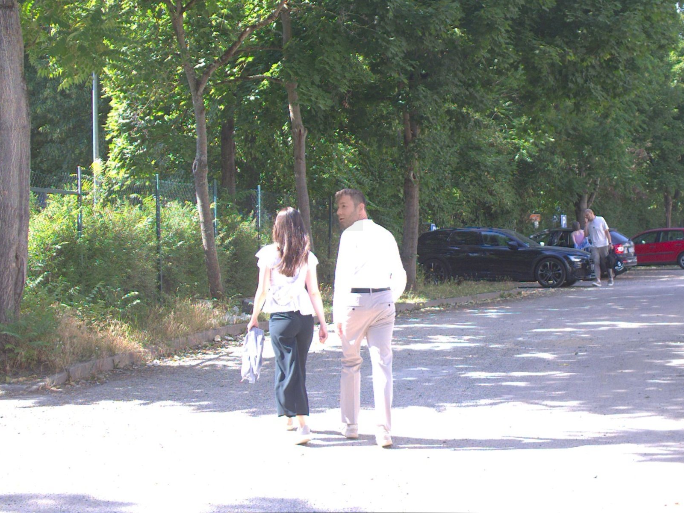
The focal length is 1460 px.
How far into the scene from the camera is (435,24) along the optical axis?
2367 centimetres

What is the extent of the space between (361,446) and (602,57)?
716 inches

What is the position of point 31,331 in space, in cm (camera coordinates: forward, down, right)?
(1401, 71, -297)

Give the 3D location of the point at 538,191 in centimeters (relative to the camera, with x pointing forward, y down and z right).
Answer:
(4506, -199, 602)

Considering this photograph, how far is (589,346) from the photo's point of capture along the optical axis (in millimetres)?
17208

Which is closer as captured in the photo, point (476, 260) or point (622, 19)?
point (622, 19)

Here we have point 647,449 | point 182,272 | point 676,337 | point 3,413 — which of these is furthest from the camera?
point 182,272

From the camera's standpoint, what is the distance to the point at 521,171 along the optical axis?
40.6 m

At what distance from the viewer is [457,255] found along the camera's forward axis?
3594cm

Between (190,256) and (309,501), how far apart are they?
12.2 metres

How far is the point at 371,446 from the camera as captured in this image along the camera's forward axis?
33.7 ft

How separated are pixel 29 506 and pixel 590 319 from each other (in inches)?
571

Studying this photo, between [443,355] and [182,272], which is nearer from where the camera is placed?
[443,355]

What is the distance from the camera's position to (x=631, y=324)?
20491 mm

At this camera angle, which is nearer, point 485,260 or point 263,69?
point 263,69

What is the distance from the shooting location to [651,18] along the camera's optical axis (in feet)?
86.2

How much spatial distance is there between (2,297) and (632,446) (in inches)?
263

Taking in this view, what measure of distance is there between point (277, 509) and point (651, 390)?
5.83 metres

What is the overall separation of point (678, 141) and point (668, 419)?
49649 mm

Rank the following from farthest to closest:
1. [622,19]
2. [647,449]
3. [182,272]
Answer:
[622,19] → [182,272] → [647,449]

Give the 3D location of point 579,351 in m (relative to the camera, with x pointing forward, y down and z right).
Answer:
(16.71, 1.08, 2.70)

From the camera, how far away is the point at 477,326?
20726mm

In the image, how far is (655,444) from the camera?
10.1m
